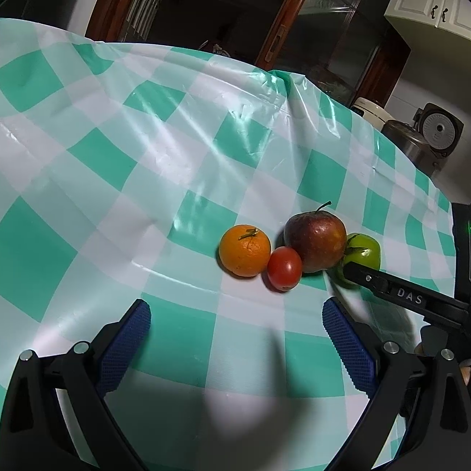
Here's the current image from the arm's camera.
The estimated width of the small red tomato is 3 centimeters.
